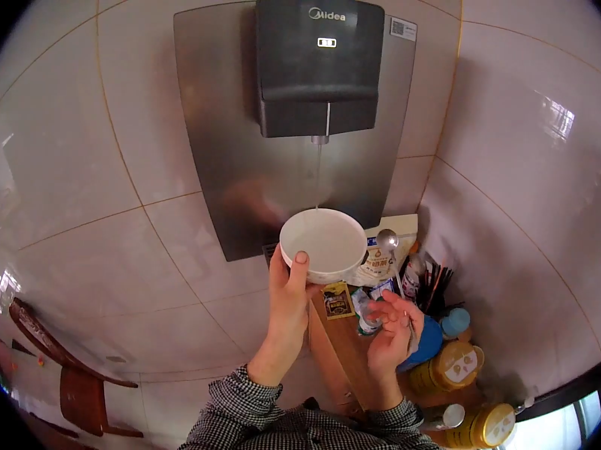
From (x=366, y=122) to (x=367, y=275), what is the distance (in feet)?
1.828

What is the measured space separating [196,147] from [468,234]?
655 millimetres

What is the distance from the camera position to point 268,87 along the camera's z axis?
8.29 inches

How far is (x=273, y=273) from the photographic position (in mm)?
332

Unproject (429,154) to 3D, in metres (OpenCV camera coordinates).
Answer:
(0.355, -0.195, 0.548)

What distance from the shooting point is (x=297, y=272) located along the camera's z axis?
0.987ft

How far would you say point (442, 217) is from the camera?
0.604m

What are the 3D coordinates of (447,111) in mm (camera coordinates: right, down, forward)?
(378, -294, 458)

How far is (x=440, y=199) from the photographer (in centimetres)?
59.3

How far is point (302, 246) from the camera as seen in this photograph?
0.382 meters

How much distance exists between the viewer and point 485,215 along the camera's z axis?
0.459m

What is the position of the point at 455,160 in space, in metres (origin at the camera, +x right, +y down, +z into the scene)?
(0.405, -0.166, 0.491)

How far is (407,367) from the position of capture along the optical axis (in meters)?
0.454

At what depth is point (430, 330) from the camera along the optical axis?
0.473m

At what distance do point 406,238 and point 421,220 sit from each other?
133 mm
